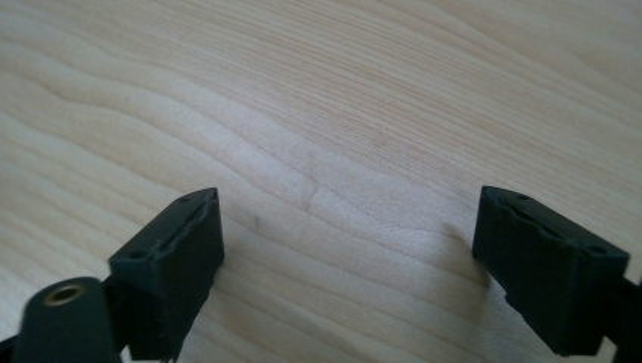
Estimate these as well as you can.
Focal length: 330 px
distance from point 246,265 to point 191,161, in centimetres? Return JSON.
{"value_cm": 4.4}
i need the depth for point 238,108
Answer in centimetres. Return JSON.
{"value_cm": 12.9}
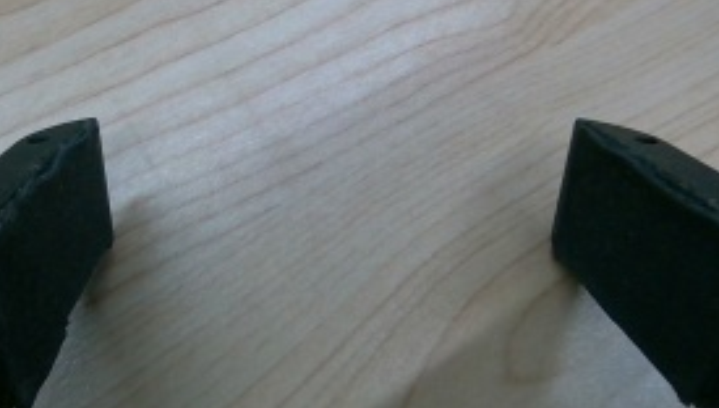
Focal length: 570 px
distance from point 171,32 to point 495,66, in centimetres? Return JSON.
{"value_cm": 7.1}
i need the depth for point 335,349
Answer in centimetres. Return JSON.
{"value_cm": 10.1}
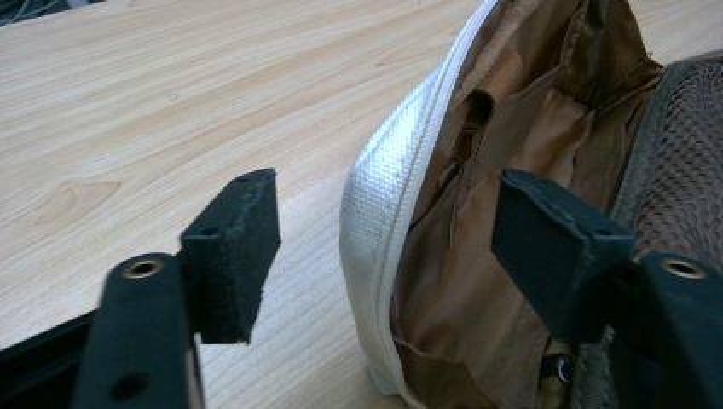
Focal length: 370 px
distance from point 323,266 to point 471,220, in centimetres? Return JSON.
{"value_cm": 7.6}
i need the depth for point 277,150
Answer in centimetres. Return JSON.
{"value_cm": 20.5}
